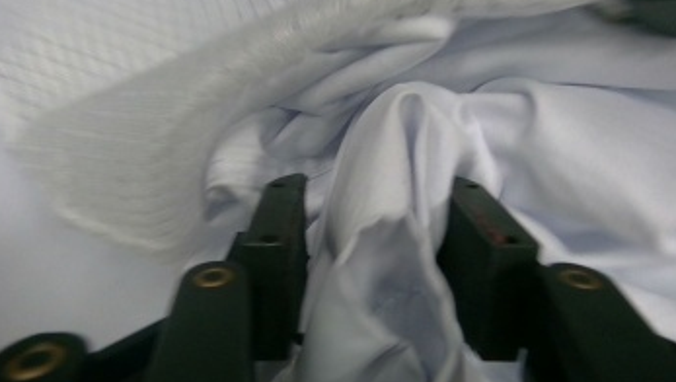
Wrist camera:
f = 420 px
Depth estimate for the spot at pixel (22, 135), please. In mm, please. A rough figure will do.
175
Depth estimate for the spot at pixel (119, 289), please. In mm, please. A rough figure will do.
167
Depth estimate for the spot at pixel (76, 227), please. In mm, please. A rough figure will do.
169
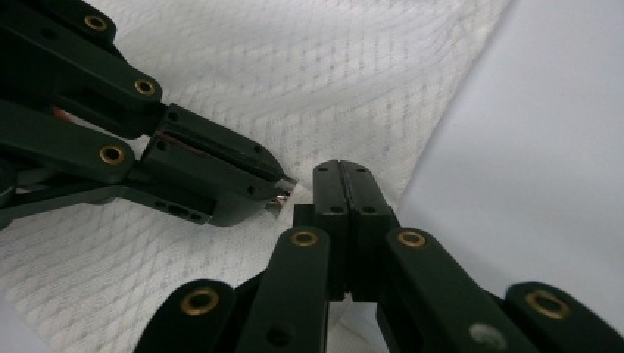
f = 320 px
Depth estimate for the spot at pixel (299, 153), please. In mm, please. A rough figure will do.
135
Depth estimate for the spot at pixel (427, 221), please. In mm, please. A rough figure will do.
127
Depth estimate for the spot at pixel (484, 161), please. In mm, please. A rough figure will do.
134
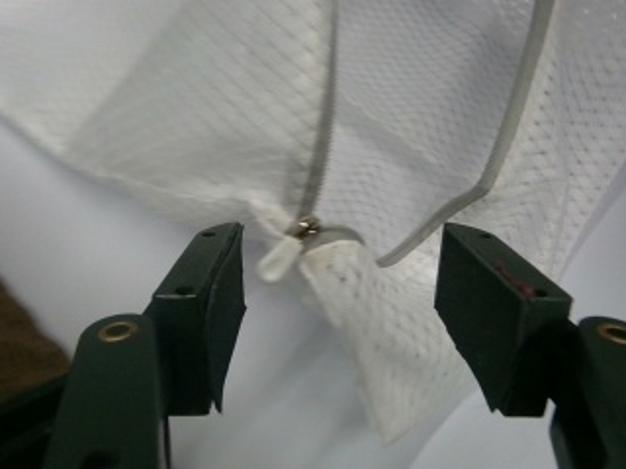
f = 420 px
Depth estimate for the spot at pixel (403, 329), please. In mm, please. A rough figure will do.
157
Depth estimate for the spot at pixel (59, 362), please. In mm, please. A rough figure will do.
177
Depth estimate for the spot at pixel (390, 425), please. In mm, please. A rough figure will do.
156
